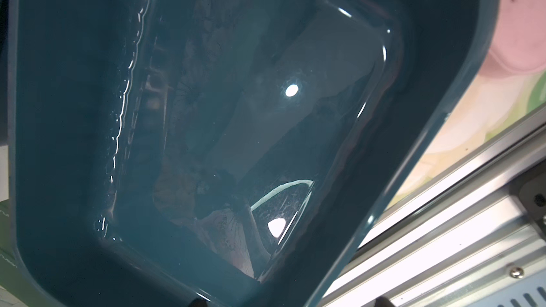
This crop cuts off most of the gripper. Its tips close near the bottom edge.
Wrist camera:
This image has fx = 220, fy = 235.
offset from gripper axis to the teal bin at (x=229, y=114): Left by 5 centimeters, up by 5 centimeters.
axial distance tip to the teal bin at (x=229, y=114): 13 centimeters.
